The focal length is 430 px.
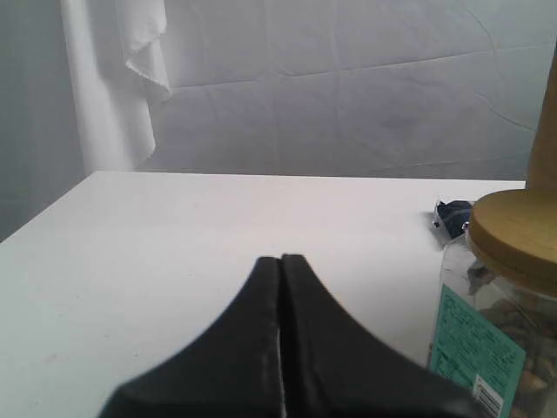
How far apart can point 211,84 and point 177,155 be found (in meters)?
0.180

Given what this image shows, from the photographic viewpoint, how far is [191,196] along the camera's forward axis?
0.636 m

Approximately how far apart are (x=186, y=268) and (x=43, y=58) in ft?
2.000

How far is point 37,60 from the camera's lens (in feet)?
2.755

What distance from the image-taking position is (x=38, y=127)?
892mm

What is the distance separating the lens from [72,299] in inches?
17.14

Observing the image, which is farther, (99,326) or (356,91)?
(356,91)

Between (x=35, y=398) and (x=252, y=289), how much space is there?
0.331 m

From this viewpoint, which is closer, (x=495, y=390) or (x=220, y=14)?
(x=495, y=390)

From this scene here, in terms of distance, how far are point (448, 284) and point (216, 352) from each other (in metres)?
0.204

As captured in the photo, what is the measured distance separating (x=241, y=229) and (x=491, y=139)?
0.668m

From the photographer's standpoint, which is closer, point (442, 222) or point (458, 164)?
point (442, 222)

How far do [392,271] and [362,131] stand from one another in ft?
1.735

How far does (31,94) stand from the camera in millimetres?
864

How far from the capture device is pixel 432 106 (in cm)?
91.8

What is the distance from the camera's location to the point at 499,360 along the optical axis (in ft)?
0.688

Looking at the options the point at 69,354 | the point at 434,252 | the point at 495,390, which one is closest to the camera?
the point at 495,390

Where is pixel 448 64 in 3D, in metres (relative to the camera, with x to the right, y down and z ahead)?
(0.348, -0.255, 0.875)

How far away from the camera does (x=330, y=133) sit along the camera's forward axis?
3.068ft

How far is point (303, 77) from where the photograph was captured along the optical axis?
887mm

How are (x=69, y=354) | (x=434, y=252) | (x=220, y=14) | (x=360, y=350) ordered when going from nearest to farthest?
(x=360, y=350) < (x=69, y=354) < (x=434, y=252) < (x=220, y=14)

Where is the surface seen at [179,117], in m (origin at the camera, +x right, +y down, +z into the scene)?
(-0.206, -0.154, 0.908)

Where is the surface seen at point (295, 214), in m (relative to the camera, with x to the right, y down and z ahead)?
(0.025, 0.033, 0.571)
